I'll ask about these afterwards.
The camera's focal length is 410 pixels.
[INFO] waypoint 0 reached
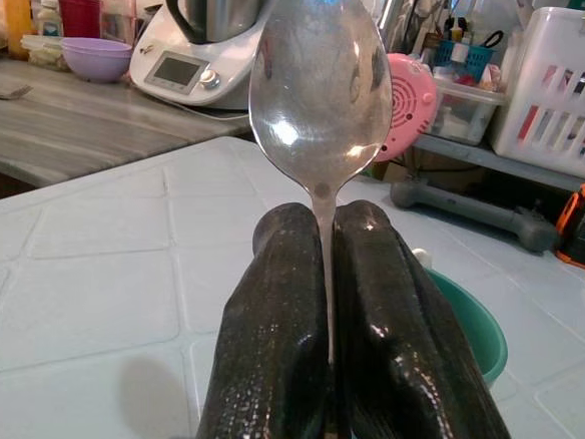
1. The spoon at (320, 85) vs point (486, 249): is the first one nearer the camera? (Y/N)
Y
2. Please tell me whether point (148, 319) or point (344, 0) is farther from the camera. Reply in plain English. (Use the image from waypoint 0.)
Looks like point (148, 319).
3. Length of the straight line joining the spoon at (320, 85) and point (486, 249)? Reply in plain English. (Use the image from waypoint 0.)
It comes to 43.6 centimetres.
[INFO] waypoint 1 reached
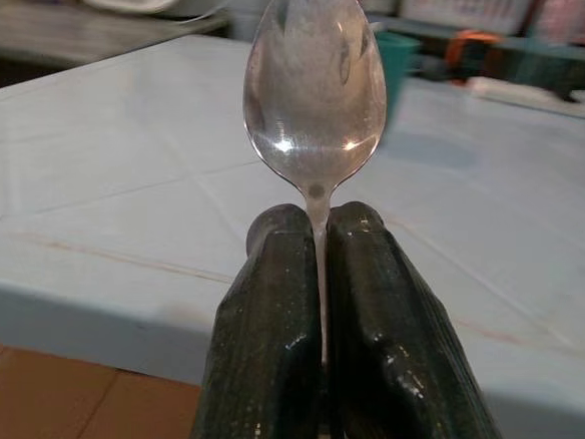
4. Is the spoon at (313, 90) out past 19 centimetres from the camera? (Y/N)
N
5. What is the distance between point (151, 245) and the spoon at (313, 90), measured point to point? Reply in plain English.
About 13.7 centimetres apart.
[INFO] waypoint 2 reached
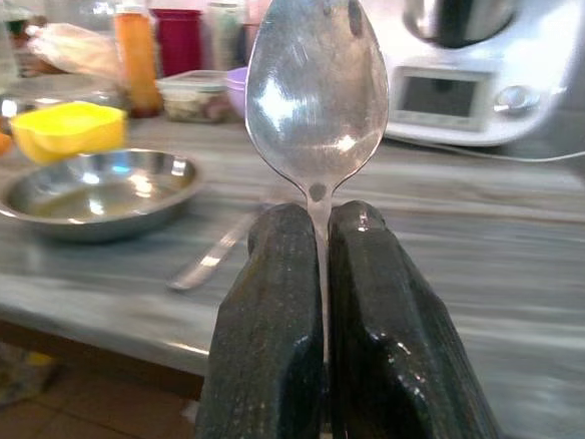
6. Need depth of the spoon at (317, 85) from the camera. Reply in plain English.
11.4 centimetres.
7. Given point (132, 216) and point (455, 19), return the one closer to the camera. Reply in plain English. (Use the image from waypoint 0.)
Point (132, 216) is the nearer one.
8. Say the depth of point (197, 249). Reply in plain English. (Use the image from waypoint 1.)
21.7 centimetres, roughly.
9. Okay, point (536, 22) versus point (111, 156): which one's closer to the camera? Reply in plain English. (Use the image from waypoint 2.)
Point (111, 156) is closer to the camera.
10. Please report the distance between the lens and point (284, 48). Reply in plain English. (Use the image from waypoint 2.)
Somewhere near 11.5 centimetres.
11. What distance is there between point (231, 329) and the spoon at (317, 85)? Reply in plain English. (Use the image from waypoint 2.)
About 7.7 centimetres, straight-line.
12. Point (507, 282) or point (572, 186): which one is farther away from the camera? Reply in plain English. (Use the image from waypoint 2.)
Point (572, 186) is further.
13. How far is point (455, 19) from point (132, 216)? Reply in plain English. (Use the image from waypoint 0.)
That's roughly 72.8 centimetres.
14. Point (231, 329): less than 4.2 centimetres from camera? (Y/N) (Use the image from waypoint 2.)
N
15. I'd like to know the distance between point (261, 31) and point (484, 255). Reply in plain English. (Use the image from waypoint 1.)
Around 20.2 centimetres, point to point.
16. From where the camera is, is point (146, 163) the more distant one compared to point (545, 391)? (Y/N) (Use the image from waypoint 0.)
Y
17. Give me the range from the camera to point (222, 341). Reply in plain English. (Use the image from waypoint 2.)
6.1 centimetres.
